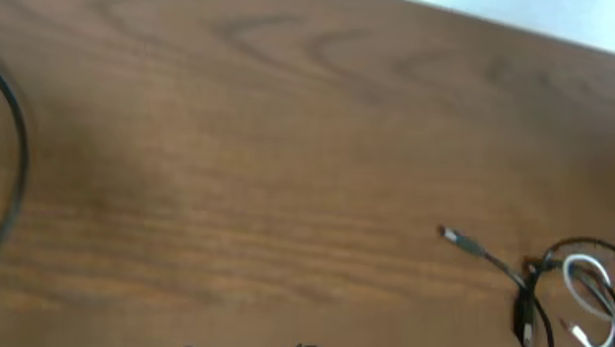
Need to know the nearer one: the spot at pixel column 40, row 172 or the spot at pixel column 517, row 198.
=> the spot at pixel column 40, row 172
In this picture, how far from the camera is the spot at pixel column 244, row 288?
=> 37.3 cm
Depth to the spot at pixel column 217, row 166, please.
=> 40.7 cm
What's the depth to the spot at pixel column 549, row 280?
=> 53.1 cm
